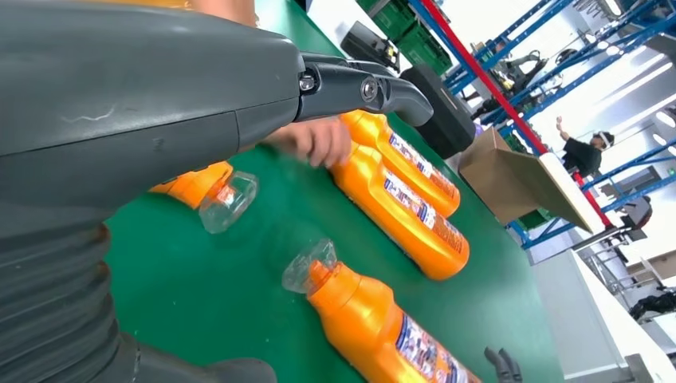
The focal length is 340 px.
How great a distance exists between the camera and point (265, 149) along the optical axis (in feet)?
1.48

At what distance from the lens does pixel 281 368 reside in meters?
0.29

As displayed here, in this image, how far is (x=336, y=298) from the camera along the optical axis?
0.32m

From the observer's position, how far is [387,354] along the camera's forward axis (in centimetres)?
31.3

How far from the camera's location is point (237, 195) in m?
0.28
